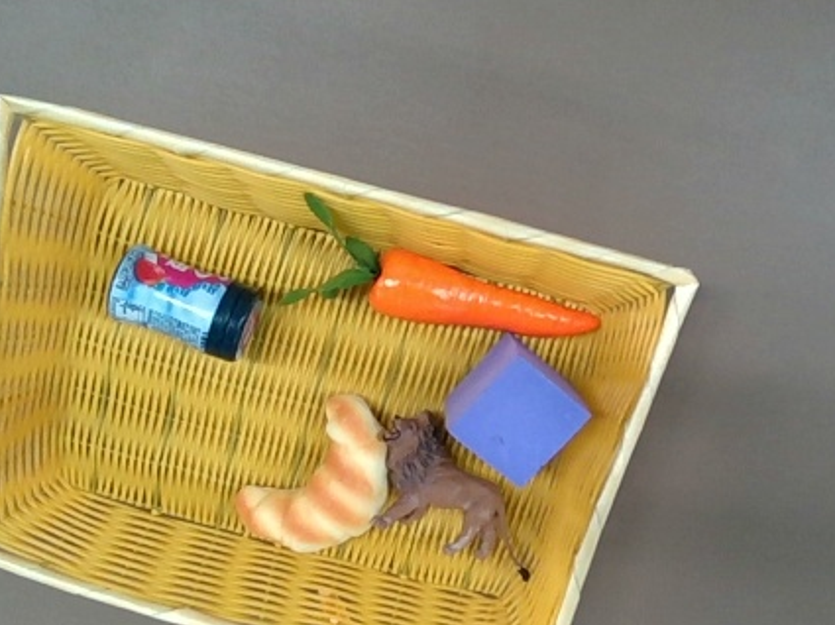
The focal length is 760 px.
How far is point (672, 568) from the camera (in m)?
0.538
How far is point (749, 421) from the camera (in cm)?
51.0
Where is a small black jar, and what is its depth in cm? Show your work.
Pixel: (187, 303)
Edges: (114, 276), (251, 331)
Span in the image = √((251 − 114)² + (331 − 276)²) = 148 px
Real span ≈ 8.2 cm
Distance from the camera = focal length × real span ÷ span in the image = 760 × 8.2 ÷ 148 = 42.1 cm
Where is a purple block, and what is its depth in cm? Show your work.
Pixel: (515, 409)
Edges: (470, 373), (559, 453)
Span in the image = √((559 − 470)² + (453 − 373)²) = 120 px
Real span ≈ 7.4 cm
Distance from the camera = focal length × real span ÷ span in the image = 760 × 7.4 ÷ 120 = 46.9 cm
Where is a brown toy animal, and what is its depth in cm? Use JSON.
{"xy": [446, 486], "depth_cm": 49.2}
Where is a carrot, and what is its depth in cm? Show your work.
Pixel: (474, 293)
Edges: (355, 262), (598, 322)
Span in the image = √((598 − 355)² + (322 − 262)²) = 250 px
Real span ≈ 15.4 cm
Distance from the camera = focal length × real span ÷ span in the image = 760 × 15.4 ÷ 250 = 46.8 cm
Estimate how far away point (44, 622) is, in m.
0.551
